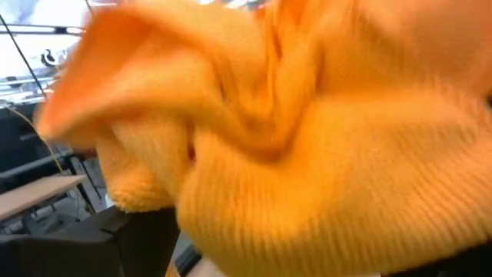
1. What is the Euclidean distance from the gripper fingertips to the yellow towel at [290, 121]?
52 millimeters
